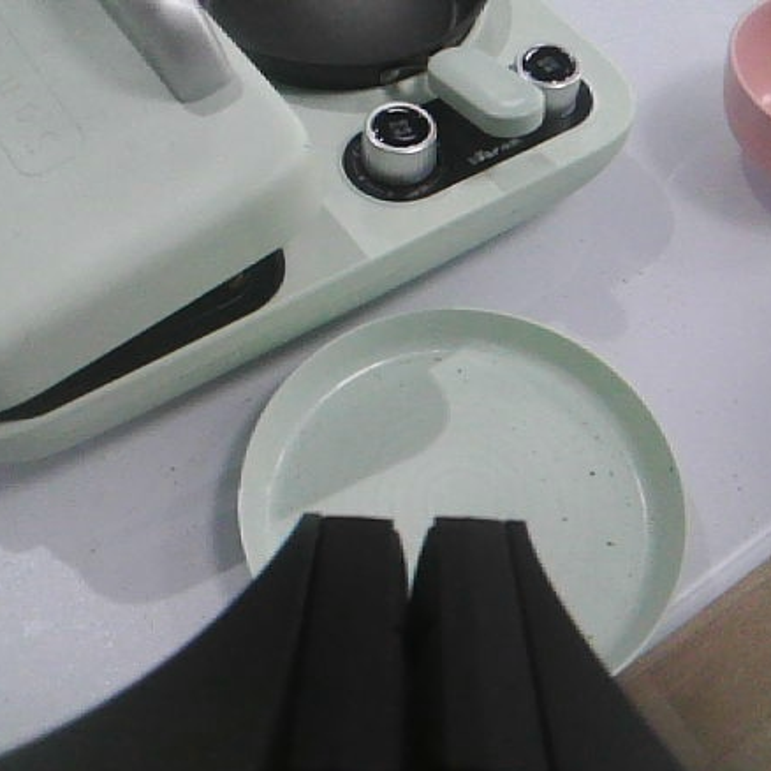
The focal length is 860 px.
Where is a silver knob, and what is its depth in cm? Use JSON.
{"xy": [400, 131], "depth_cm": 38.2}
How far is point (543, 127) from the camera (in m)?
0.412
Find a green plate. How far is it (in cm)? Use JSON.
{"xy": [426, 414], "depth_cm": 39.1}
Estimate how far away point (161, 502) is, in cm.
36.7
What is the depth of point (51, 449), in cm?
33.9
